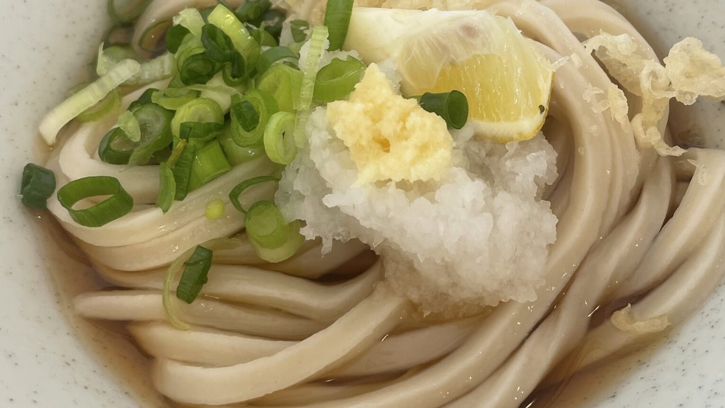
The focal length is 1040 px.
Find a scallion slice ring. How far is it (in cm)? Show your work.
Position in the image: (95, 190)
Opposite edges: (57, 197), (132, 203)
Apparent span = sqrt((132 - 57)^2 + (203 - 197)^2) = 75 px
Real span: about 1.6 cm
Depth = focal length * real span / apparent span = 1040 * 1.6 / 75 = 22.2 cm
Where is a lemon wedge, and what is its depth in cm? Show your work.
Position in the image: (461, 64)
Opposite edges: (352, 14), (549, 101)
Apparent span = sqrt((549 - 352)^2 + (101 - 14)^2) = 215 px
Real span: about 4.5 cm
Depth = focal length * real span / apparent span = 1040 * 4.5 / 215 = 21.8 cm
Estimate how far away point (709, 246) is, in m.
0.21
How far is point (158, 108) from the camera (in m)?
0.23
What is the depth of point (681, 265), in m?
0.22
